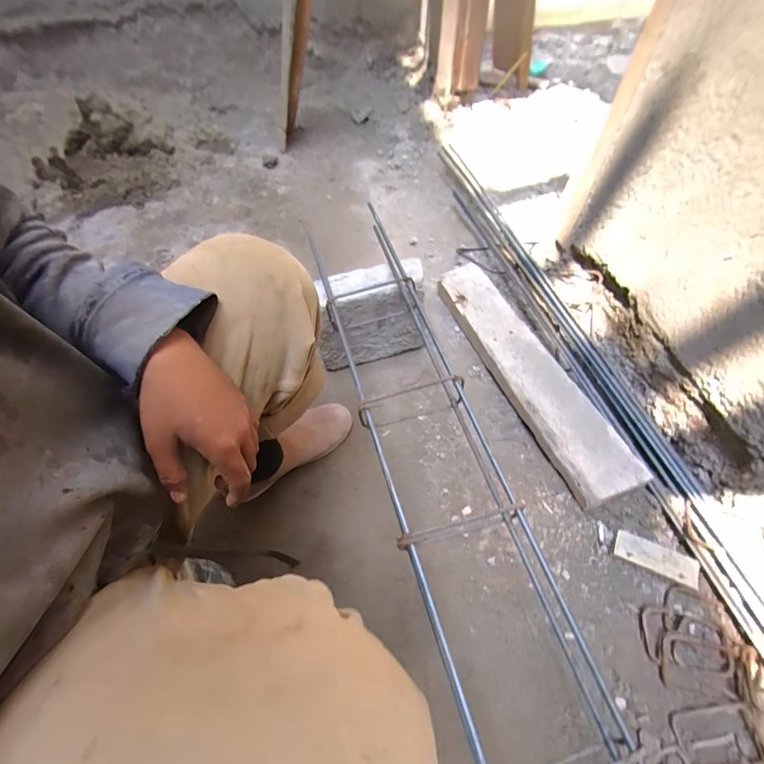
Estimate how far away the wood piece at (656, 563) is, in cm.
55.3
